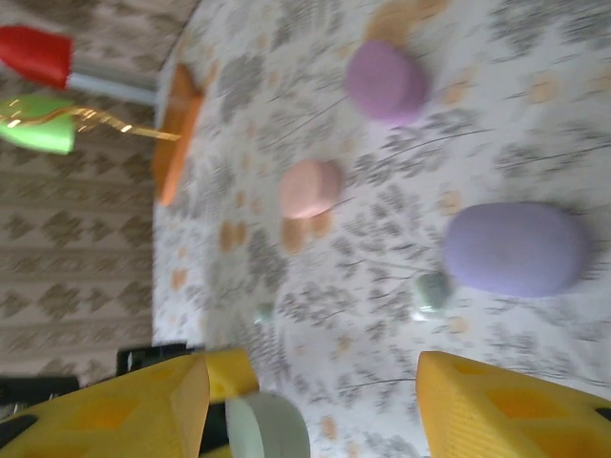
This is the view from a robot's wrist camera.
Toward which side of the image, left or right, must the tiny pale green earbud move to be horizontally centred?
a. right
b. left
b.
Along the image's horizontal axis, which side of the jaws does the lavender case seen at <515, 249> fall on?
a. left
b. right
b.
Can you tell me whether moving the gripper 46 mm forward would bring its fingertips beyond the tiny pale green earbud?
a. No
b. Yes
a.
